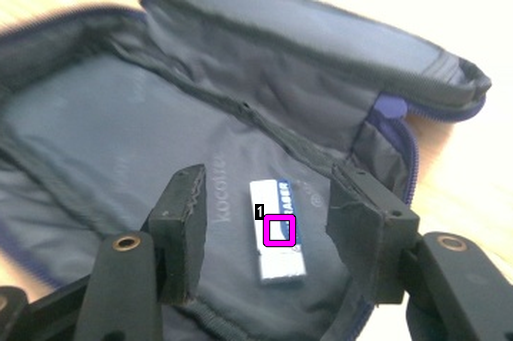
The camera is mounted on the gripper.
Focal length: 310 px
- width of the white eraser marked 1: 2 cm
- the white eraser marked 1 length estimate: 4 cm
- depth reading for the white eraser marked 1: 13 cm
